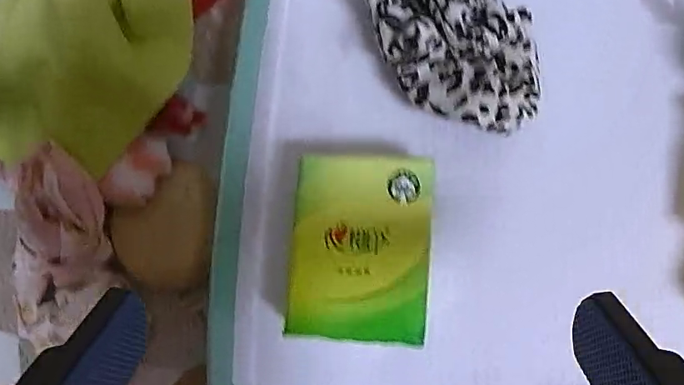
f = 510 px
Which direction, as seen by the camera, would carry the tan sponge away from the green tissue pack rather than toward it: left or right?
Left.

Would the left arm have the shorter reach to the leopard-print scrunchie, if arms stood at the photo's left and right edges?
No.

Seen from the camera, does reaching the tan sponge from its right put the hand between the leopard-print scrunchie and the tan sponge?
Yes.

